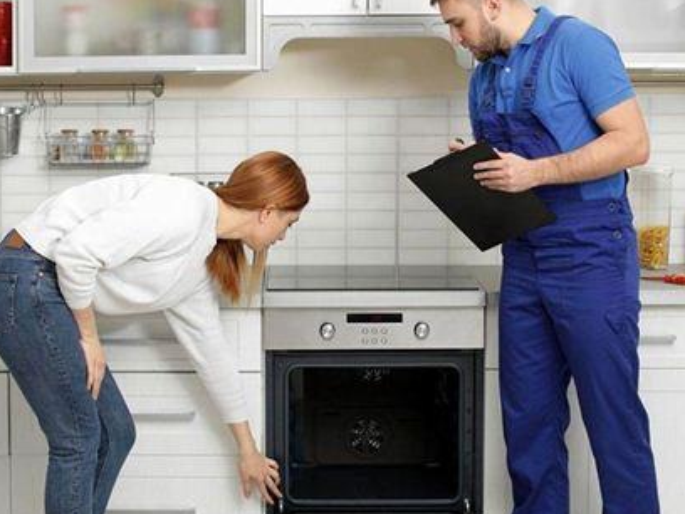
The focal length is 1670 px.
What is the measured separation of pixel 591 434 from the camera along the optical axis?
3.66 m

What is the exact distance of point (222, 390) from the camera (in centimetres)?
379

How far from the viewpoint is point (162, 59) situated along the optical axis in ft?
13.7

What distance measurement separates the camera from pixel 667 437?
3956mm

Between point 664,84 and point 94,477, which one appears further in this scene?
point 664,84

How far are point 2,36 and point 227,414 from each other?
3.95ft

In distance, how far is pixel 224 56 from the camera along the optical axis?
13.7 ft

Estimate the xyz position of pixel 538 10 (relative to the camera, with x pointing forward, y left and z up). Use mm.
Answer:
(3612, -425, 535)

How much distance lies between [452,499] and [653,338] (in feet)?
2.01

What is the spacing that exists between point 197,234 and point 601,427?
979 mm

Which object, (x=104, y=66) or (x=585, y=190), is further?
(x=104, y=66)

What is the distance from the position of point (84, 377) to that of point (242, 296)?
1.60ft

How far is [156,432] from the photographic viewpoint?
3.95 m

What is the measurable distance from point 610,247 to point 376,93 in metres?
1.11

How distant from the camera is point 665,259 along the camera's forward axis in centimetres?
432

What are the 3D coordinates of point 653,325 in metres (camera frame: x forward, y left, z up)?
(3.92, -0.74, -0.16)

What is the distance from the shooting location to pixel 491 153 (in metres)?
3.55

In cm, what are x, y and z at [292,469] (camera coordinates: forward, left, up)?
(401, 12, -51)

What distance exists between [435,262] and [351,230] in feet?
0.80

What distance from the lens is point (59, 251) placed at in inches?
133
